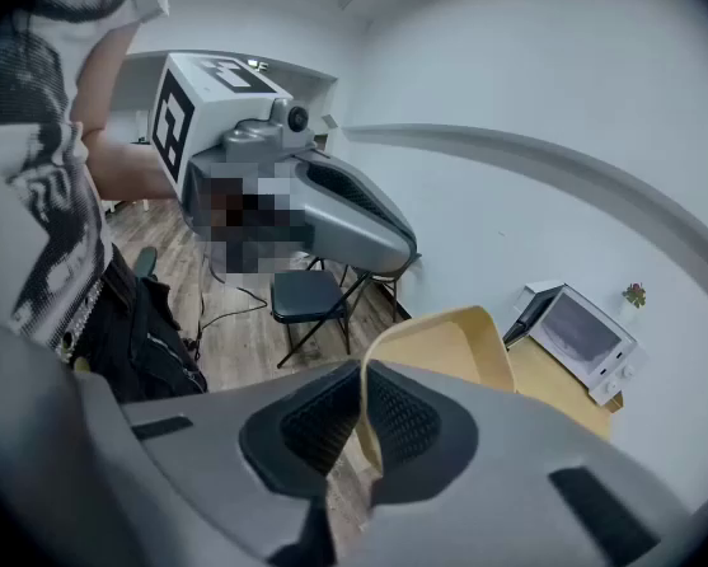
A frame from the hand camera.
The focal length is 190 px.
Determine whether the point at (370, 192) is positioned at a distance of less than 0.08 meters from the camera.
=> No.
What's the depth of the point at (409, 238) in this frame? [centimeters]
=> Around 11.0 centimeters.
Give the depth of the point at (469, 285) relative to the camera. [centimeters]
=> Around 110.2 centimeters.
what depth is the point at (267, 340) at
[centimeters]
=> Around 116.8 centimeters.
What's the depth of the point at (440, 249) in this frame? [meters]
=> Around 1.278 meters.
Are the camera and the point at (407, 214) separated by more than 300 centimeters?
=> No.
